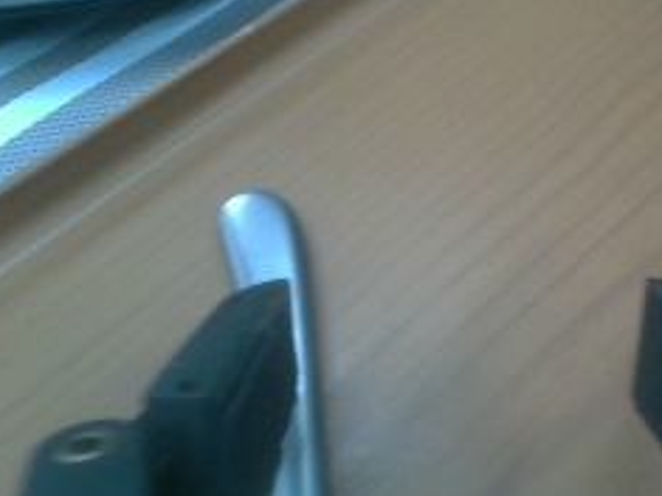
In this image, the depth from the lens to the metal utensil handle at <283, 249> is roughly 145 mm.
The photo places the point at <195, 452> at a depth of 69 mm.
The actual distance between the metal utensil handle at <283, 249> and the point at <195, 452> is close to 79 mm.
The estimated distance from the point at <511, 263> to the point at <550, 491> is 53 mm.
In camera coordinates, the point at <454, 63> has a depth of 177 mm.
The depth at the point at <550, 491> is 115 mm.
